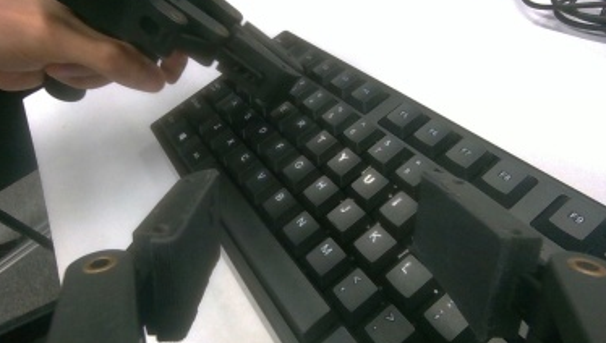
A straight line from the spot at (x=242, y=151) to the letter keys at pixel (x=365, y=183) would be 8 centimetres long.
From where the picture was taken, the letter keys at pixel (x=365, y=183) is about 17 centimetres away.
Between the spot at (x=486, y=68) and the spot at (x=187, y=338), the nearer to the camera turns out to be the spot at (x=187, y=338).
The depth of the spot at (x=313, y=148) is 19 centimetres.
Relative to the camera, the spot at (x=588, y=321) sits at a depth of 5 centimetres.
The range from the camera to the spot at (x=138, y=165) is 25 centimetres.
